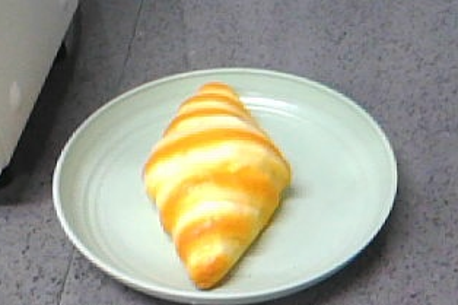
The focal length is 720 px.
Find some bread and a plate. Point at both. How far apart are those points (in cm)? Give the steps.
Bread: pixel (216, 175), depth ≈ 38.3 cm
Plate: pixel (339, 197), depth ≈ 42.1 cm
Gap across the image ≈ 7.3 cm
Depth gap = 42.1 - 38.3 = 3.8 cm
Total distance = √(gap across the image² + depth gap²) = √(7.3² + 3.8²) = 8.2 cm
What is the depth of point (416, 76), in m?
0.52
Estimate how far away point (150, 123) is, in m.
0.47
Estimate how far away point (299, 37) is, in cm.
56.5
